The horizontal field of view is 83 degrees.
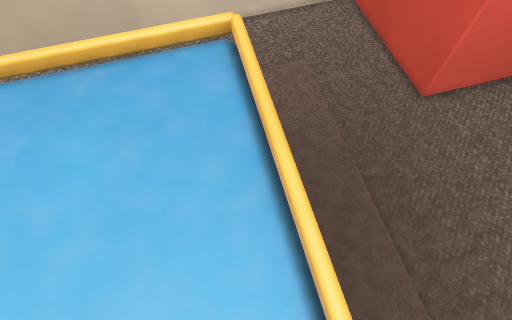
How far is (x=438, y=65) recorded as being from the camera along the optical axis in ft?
3.621

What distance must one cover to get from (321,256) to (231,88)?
230 millimetres

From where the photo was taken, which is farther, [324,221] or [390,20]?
[390,20]

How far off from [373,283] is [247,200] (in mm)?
772

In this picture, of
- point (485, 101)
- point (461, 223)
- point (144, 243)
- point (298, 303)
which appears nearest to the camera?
point (298, 303)

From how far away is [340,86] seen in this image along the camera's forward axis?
4.212ft

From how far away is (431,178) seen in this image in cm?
105.5

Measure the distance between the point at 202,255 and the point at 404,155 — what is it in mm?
1041

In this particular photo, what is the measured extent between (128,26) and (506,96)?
68.34 inches

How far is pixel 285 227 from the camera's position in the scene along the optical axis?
0.282 metres

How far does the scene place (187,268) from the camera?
0.870 ft

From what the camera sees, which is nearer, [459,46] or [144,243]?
[144,243]

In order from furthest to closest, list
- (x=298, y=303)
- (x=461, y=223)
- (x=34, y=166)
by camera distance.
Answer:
1. (x=461, y=223)
2. (x=34, y=166)
3. (x=298, y=303)

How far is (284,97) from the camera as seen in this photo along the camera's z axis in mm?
1255

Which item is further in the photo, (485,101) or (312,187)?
(485,101)

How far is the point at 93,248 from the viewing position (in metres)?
0.277

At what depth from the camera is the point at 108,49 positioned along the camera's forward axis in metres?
0.396

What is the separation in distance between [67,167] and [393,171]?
103.9 centimetres

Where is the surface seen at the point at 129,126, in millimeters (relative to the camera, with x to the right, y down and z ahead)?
(-150, -40, 346)

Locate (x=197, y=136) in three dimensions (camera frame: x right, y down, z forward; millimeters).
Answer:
(-67, -27, 336)

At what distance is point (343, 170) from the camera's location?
1.075 meters

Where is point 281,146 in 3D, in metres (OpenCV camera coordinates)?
(0.026, -0.014, 0.296)

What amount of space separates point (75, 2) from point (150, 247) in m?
1.444
